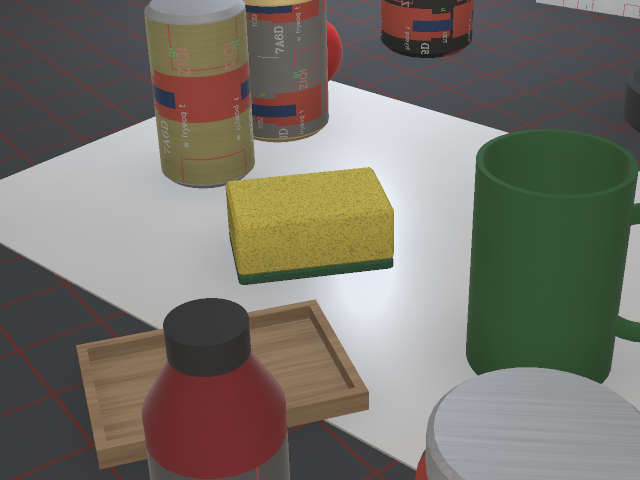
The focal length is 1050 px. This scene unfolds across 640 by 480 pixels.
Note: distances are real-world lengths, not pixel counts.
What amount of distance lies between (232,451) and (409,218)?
33.7cm

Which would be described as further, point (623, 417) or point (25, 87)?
point (25, 87)

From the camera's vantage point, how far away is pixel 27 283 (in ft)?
2.044

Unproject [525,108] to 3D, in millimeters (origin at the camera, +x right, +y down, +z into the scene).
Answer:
(163, -104, 833)

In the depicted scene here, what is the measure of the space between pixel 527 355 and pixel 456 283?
0.111 meters

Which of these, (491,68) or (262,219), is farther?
(491,68)

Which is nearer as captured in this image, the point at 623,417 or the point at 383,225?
the point at 623,417

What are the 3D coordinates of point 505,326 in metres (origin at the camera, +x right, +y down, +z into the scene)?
(0.089, 0.041, 0.503)

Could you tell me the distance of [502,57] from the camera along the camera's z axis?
0.935 metres

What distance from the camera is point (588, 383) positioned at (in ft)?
1.031

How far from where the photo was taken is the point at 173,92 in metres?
0.687

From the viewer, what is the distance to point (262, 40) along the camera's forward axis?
74.3 centimetres

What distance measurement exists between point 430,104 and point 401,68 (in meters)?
0.085

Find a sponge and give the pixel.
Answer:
(309,225)

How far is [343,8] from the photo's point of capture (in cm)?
107.1

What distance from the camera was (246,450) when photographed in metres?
0.367

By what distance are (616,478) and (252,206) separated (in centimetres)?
36.3

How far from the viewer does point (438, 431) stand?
0.297 m
